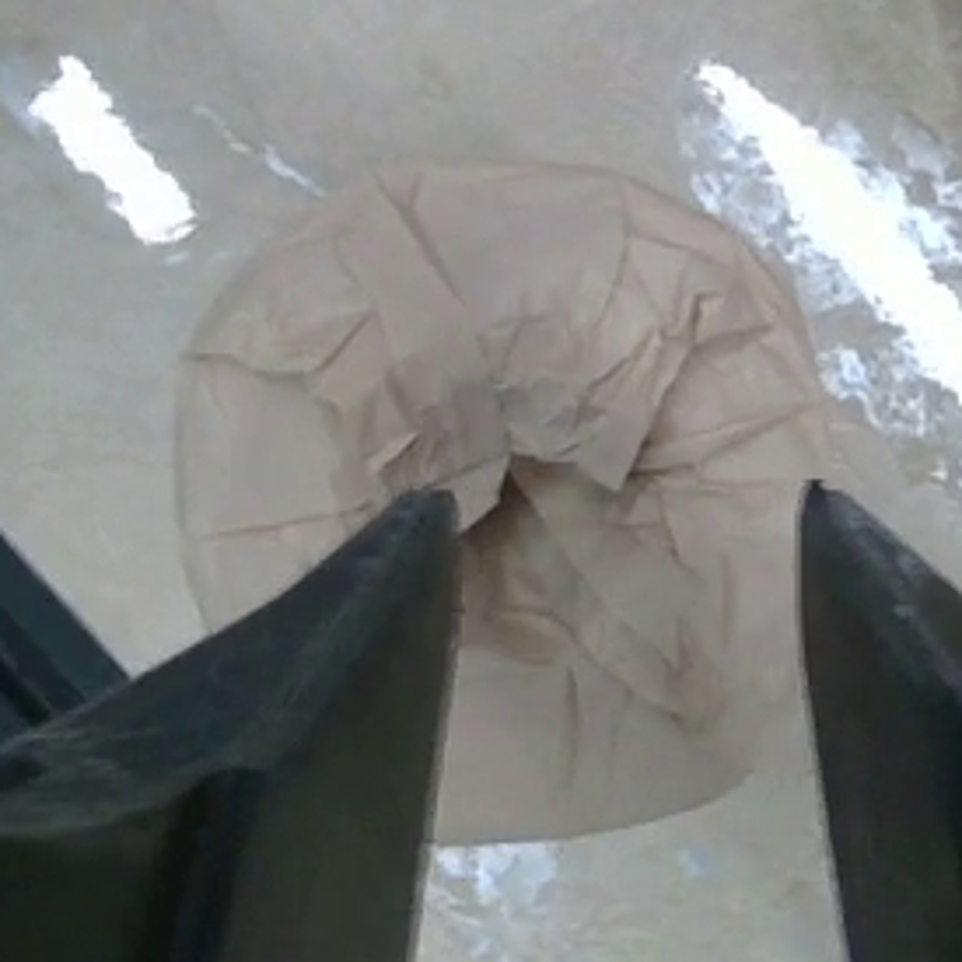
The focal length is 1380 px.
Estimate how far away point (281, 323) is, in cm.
18.6
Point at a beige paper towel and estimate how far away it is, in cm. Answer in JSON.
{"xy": [547, 341], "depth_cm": 18.5}
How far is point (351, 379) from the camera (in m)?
0.184
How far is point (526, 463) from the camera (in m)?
0.189
